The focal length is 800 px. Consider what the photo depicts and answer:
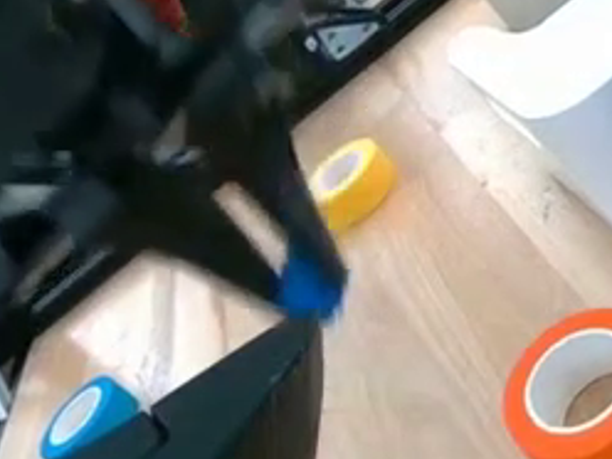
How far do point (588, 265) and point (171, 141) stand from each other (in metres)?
0.190

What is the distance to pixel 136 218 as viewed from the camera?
27.4 cm

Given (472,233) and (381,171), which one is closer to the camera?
(472,233)

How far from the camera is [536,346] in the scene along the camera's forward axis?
29.4cm

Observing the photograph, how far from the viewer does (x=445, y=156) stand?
502 millimetres

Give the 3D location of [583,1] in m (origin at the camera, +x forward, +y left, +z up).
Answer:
(0.398, -0.145, 0.120)

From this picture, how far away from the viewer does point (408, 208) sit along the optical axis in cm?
48.8

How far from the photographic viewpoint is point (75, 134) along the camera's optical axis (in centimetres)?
23.9

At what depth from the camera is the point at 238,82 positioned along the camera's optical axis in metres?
0.258

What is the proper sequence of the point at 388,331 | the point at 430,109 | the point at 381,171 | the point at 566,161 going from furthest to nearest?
the point at 430,109, the point at 381,171, the point at 388,331, the point at 566,161

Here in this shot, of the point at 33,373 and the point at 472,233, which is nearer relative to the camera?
the point at 472,233

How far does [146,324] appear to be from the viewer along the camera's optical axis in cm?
63.8

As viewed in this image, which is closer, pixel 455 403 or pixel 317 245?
pixel 317 245

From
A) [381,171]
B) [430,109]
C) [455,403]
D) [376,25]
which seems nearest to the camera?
[455,403]

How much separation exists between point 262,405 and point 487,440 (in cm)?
25.5

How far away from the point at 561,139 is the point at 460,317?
0.374ft

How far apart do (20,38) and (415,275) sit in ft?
0.874

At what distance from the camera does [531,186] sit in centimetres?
41.5

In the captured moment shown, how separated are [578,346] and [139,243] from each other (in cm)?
16.0

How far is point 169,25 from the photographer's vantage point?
0.272 metres

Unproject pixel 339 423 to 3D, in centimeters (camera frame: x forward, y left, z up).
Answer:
(38.8, -1.8, -9.3)

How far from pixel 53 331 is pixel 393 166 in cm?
40.5

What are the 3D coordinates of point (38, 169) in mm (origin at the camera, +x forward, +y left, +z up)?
(238, 75, 18)
